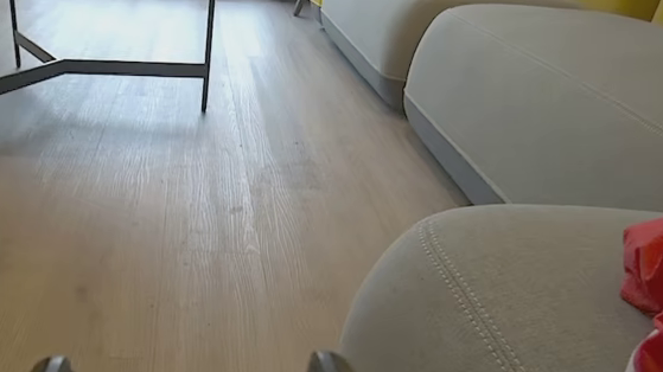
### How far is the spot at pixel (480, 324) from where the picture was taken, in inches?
15.2 inches

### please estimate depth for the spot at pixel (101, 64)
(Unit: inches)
61.4 inches

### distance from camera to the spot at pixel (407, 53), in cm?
180.4 centimeters

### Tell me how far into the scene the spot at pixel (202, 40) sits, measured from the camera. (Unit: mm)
2403 millimeters

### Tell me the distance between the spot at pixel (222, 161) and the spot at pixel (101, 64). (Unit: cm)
48.0 centimeters

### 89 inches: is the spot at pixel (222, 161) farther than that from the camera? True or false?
False

